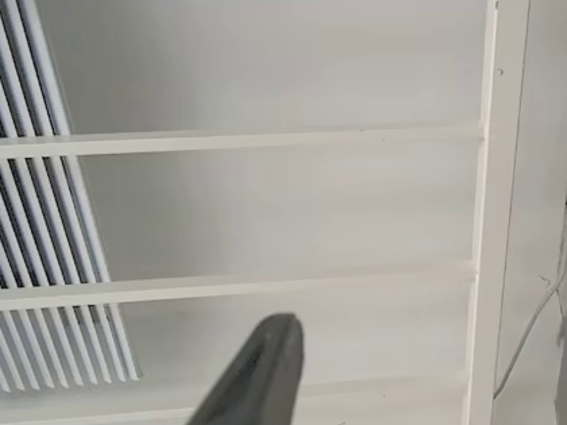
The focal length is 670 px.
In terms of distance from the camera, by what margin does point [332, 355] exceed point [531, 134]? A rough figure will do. Point [332, 355] is farther from the camera than point [531, 134] by 188 mm.
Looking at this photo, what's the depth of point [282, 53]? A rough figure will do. The z-distance from the camera to point [282, 53] is 1012 mm.
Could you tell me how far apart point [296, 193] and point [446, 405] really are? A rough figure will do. The real-world distance between point [296, 193] and point [446, 405] is approximately 444 mm.
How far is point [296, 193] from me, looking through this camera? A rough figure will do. Relative to the camera, point [296, 193] sits at a depth of 1095 mm.
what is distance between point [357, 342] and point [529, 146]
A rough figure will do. The vector from point [357, 342] to point [529, 146] has a length of 468 mm.
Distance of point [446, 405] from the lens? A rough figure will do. Looking through the camera, point [446, 405] is about 1092 mm away.
